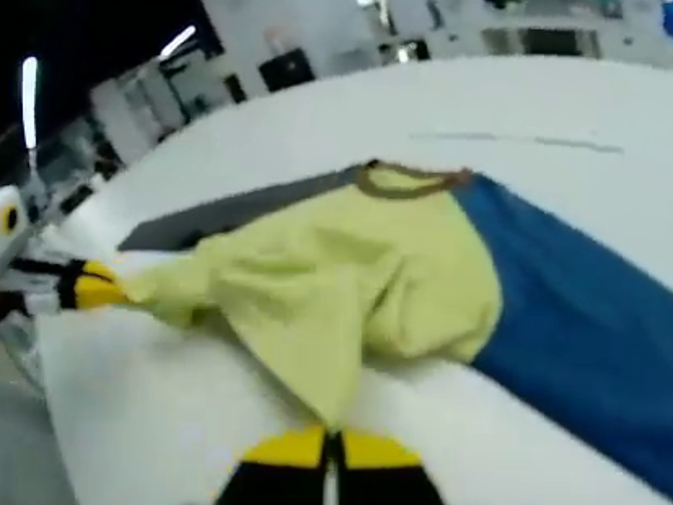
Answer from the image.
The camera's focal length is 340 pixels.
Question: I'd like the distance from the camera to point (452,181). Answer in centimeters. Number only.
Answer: 32.5

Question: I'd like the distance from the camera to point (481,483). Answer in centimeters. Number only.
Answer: 12.6

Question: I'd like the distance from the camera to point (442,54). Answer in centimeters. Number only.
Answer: 197.9

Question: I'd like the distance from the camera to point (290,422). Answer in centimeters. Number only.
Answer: 18.9

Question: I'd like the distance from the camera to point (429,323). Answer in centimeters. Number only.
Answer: 19.5

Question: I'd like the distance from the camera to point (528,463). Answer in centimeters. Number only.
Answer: 12.4

